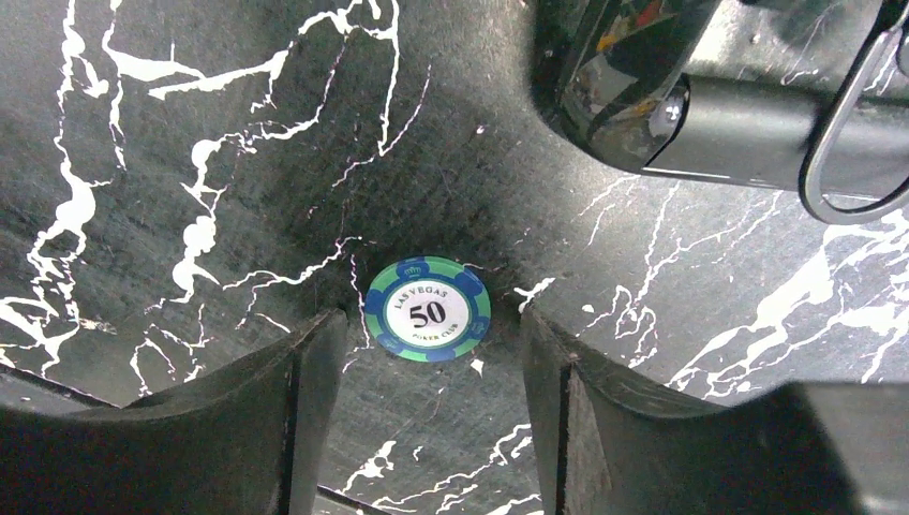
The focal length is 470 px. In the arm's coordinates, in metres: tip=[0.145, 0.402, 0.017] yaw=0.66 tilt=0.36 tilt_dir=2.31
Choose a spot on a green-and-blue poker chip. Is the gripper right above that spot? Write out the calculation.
Green-and-blue poker chip: at (427, 310)
Where the gripper would land: (430, 317)
Gap right in the image ≈ -0.001 m
Gap up in the image ≈ 0.003 m
Image right, in the arm's axes = (cos(yaw), sin(yaw)) = (cos(0.66), sin(0.66)) = (0.790, 0.613)
Image up, in the arm's axes = (-sin(yaw), cos(yaw)) = (-0.613, 0.790)
Move = gap right · image right + gap up · image up = -0.001 · (0.790, 0.613) + 0.003 · (-0.613, 0.790) = (-0.003, 0.002) m
Goal = tip + move = (0.145, 0.402) + (-0.003, 0.002) = (0.142, 0.404) m
Distance to move = √((-0.003)² + 0.002²) = 0.004 m
Lined up (within 0.02 m)? 0.004 < 0.02, so yes
